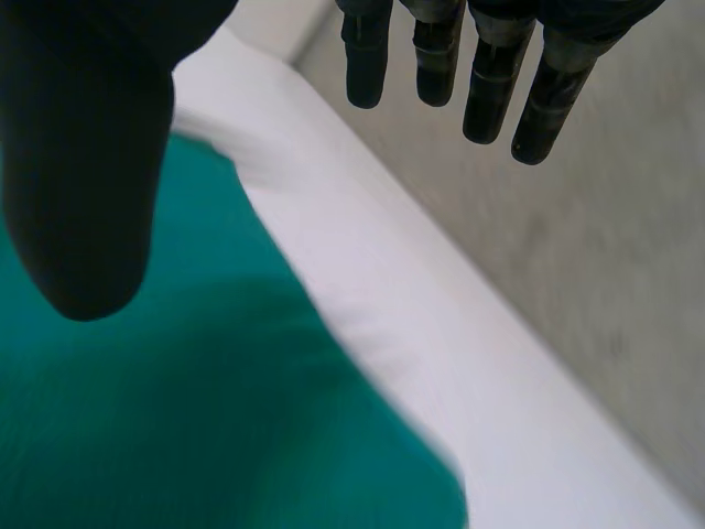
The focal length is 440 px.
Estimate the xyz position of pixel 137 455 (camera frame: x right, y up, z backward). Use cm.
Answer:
(-8.1, -7.5, -16.5)

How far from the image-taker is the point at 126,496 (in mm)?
154

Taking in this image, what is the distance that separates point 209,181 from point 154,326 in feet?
0.518

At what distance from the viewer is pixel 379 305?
0.366 m

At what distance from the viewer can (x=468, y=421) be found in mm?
324

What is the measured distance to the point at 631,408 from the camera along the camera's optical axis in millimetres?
552

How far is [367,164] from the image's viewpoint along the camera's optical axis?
0.671 metres

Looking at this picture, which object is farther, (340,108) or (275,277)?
(340,108)

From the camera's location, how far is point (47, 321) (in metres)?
0.182

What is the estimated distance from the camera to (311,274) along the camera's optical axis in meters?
0.333

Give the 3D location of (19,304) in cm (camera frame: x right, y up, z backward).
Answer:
(-13.8, -1.8, -18.0)

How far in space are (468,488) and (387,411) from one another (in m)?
0.070

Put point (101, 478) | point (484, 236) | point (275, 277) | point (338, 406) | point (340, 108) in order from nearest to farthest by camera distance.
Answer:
point (101, 478), point (338, 406), point (275, 277), point (484, 236), point (340, 108)

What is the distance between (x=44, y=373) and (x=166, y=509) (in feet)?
0.232

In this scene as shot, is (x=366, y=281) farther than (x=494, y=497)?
Yes

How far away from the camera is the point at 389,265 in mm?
437

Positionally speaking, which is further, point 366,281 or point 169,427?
point 366,281

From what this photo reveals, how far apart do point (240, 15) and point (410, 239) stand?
550 mm

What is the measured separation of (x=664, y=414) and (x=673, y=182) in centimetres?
28.7

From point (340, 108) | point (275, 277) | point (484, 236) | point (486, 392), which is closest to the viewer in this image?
point (275, 277)

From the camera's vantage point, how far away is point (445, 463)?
273mm

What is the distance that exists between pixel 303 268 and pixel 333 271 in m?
0.033

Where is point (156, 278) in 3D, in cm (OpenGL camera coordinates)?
(-10.4, -0.9, -23.4)
